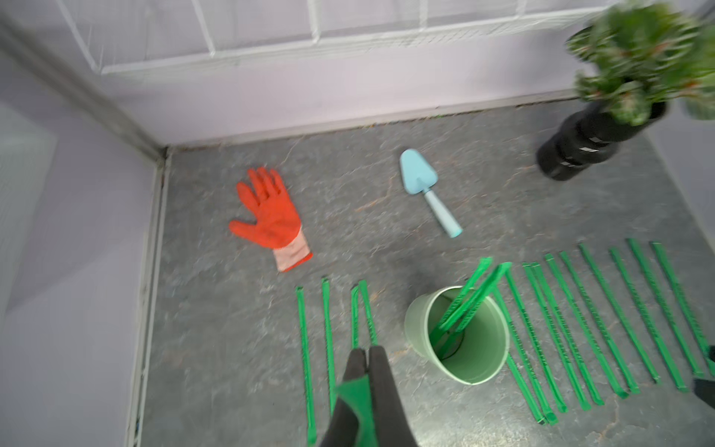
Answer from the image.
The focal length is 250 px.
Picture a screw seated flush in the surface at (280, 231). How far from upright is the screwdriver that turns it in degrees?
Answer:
~1 degree
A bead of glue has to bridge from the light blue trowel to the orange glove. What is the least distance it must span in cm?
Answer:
~23.0 cm
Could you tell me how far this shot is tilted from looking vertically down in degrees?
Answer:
~19 degrees
